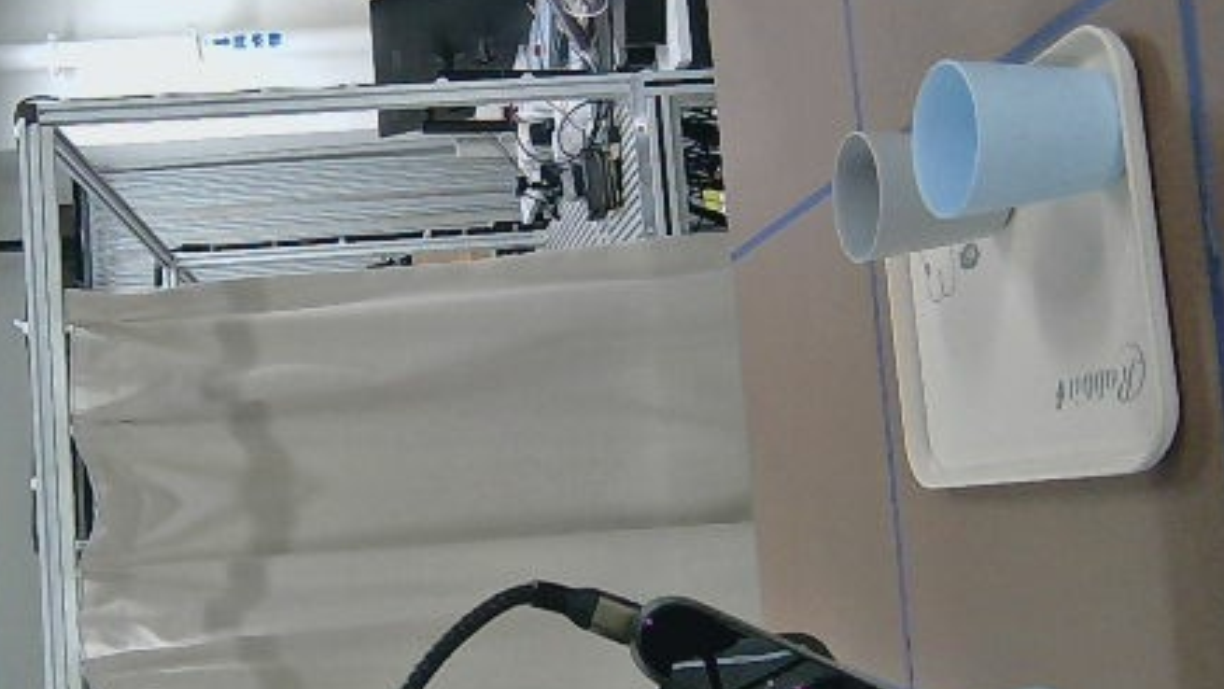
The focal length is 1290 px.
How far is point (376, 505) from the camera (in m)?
1.932
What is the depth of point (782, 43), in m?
1.141
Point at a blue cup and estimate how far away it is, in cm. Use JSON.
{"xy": [1012, 135], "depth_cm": 60.0}
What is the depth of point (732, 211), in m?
1.352
